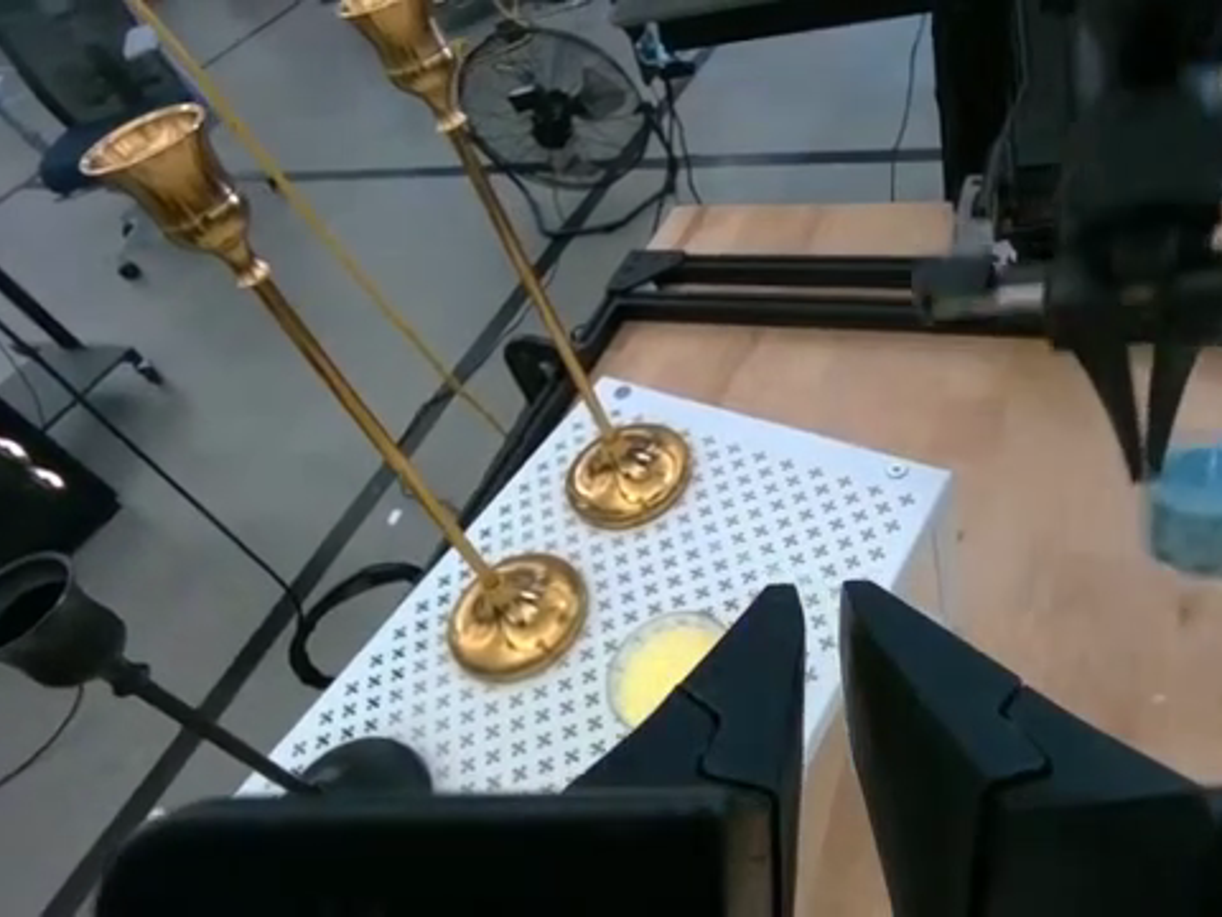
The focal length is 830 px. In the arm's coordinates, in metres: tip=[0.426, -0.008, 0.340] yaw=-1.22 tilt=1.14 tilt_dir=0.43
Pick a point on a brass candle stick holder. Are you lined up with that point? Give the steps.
Brass candle stick holder: at (520, 602)
Spot straight below the gripper: below the picture
Error right in the picture ≈ -0.146 m
Error up in the picture ≈ 0.157 m
Picture right, in the arm's axes = (cos(yaw), sin(yaw)) = (cos(-1.22), sin(-1.22)) = (0.344, -0.939)
Picture up, in the arm's axes = (-sin(yaw), cos(yaw)) = (0.939, 0.344)
Move = error right × picture right + error up × picture up = -0.146 × (0.344, -0.939) + 0.157 × (0.939, 0.344) = (0.097, 0.191) m
Goal = tip + move = (0.426, -0.008) + (0.097, 0.191) = (0.523, 0.183) m
Length of the move = √(0.097² + 0.191²) = 0.214 m
Lined up (within 0.02 m)? 0.214 ≥ 0.02, so no
